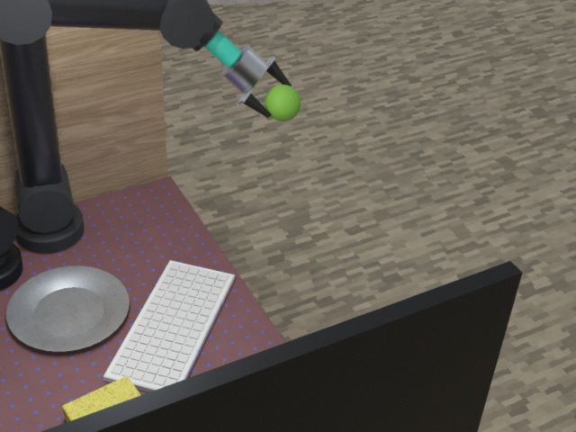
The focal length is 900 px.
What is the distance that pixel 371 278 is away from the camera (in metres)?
3.085

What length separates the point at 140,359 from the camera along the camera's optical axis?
59.93 inches

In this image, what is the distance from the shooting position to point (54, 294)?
1.646 metres

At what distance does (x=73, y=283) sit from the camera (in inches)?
65.61

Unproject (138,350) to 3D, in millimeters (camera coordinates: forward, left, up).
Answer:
(1534, 255, -229)

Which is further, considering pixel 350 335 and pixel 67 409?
pixel 67 409

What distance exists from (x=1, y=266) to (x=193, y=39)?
0.547 meters

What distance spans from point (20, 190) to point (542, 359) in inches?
70.94

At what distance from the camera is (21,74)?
1.515 meters

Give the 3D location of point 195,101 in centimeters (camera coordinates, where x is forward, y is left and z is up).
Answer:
(390.4, 40.0, 49.7)

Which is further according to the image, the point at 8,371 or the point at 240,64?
the point at 240,64

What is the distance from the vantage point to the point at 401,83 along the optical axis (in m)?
4.093

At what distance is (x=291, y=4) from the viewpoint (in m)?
4.659

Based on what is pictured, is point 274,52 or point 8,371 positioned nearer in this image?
point 8,371

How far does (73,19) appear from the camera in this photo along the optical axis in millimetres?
1508

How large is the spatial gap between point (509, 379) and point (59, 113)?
1.655 metres

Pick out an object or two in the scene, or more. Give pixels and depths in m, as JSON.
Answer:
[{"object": "keyboard", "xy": [171, 327], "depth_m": 1.579}]

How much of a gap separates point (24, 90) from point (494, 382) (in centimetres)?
177.9
